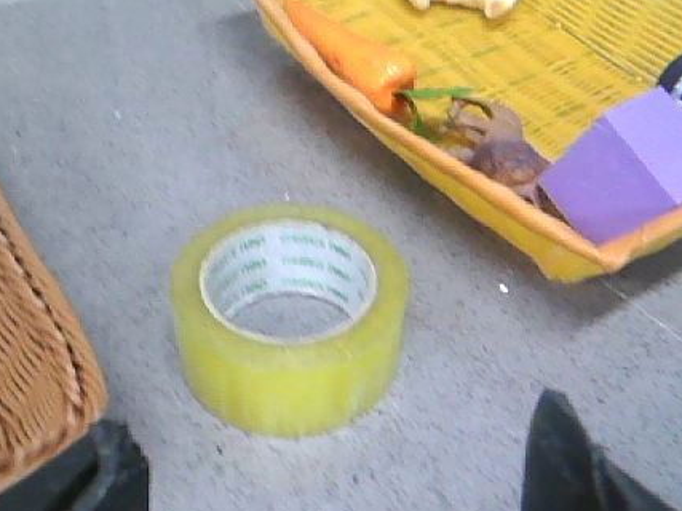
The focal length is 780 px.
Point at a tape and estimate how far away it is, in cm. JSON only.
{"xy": [273, 385], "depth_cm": 33.4}
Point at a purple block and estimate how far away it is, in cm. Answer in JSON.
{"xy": [646, 158], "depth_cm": 39.4}
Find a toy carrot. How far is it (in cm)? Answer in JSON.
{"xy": [376, 69], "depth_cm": 51.3}
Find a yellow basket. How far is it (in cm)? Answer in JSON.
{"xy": [596, 26], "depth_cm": 61.7}
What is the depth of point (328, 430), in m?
0.362
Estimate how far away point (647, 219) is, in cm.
40.2
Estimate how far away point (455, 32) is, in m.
0.619
